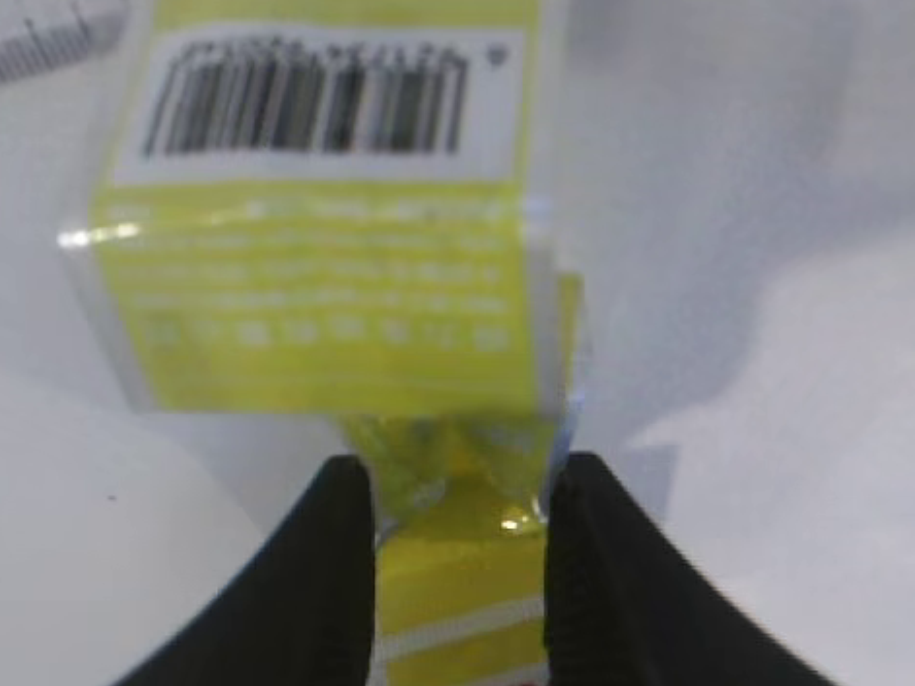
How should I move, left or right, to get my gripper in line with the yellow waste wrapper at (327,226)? left
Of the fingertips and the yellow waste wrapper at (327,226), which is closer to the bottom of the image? the fingertips
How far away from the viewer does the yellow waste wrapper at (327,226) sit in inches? 3.0
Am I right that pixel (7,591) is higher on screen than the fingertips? no
